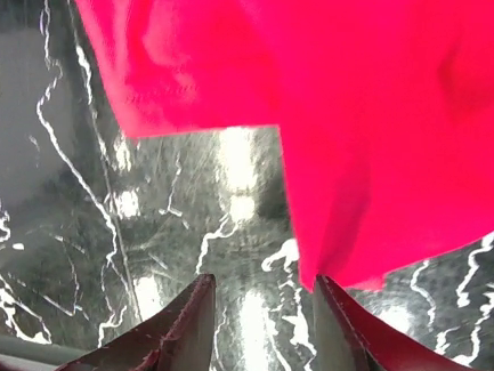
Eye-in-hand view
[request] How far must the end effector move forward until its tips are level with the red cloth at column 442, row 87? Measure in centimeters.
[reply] 2.3cm
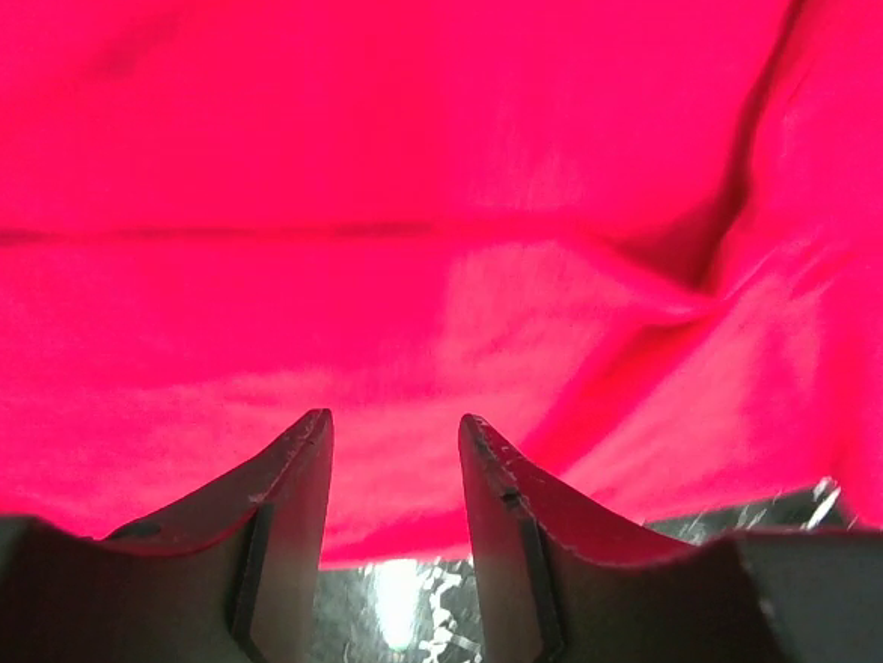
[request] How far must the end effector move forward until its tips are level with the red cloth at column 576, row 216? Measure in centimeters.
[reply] 6.6cm
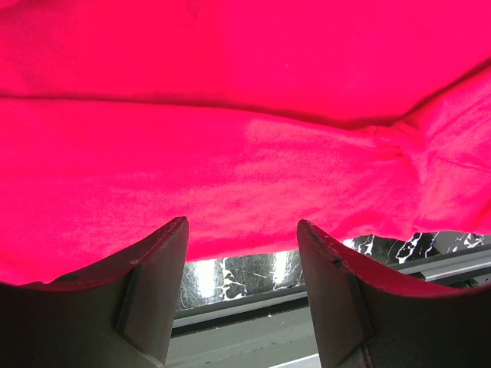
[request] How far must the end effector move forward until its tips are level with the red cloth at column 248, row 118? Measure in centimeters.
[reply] 7.3cm
